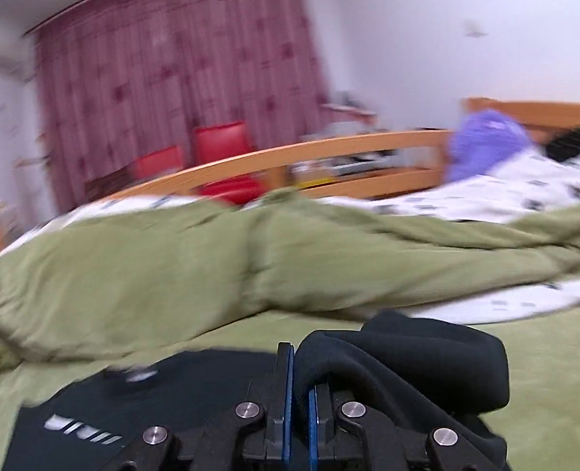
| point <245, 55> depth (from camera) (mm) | 1959 |
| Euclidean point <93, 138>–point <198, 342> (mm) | 2170 |
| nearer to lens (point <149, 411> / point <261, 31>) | point <149, 411> |
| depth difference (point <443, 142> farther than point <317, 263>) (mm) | 517 |
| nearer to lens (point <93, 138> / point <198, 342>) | point <198, 342> |
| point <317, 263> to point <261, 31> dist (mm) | 2249 |
